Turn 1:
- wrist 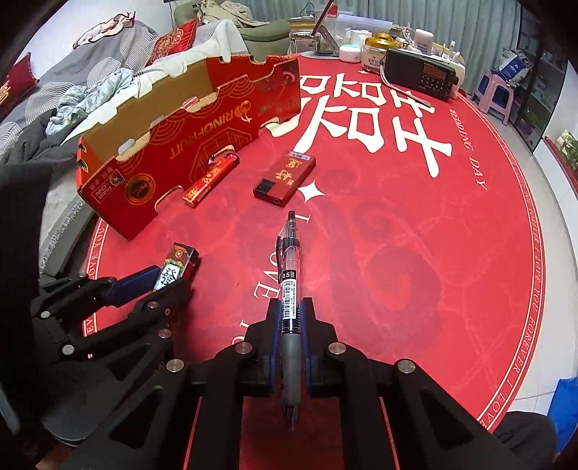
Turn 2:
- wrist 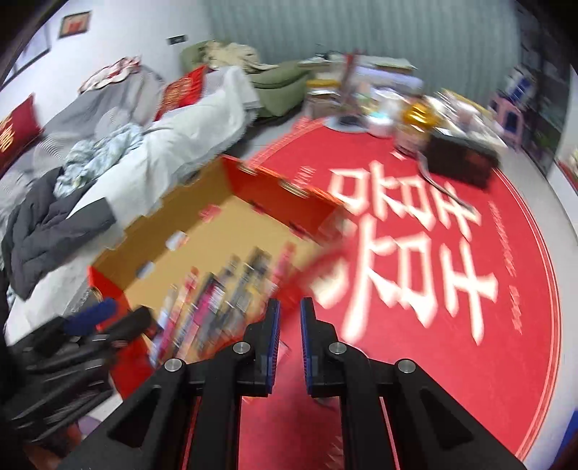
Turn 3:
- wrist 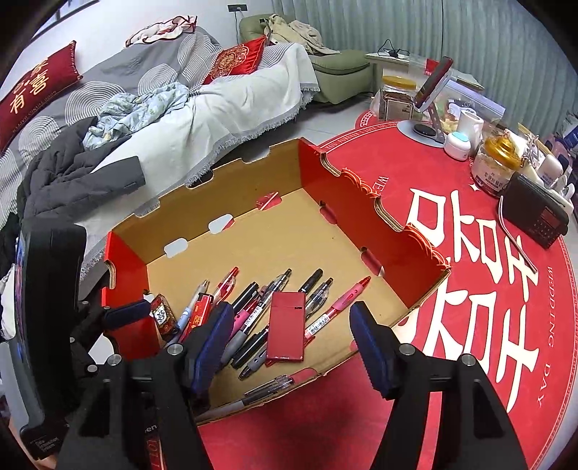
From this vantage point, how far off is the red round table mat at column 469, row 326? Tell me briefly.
Approximately 185 millimeters.
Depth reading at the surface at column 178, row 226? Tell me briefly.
279 millimeters or so.
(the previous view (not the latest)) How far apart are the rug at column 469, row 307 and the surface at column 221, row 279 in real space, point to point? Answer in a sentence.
They're about 330 millimeters apart.
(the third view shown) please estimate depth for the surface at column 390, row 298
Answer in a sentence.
It's 222 millimeters away.
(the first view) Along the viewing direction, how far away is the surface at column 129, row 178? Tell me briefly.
160 millimeters or so.
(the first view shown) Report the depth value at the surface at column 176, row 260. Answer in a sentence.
It's roughly 161 millimeters from the lens.
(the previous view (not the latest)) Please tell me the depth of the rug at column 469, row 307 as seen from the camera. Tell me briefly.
204 millimeters, roughly.
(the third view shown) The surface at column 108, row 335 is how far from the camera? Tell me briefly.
Maybe 140 millimeters.
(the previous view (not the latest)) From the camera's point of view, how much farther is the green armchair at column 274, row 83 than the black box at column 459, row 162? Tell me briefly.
1085 millimeters farther.
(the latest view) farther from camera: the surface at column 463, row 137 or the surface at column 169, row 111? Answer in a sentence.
That would be the surface at column 169, row 111.
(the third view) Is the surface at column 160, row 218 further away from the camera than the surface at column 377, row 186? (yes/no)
no
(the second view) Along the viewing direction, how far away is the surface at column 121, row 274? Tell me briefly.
Looks like 283 millimeters.
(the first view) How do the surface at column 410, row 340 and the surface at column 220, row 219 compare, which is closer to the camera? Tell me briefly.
The surface at column 410, row 340.
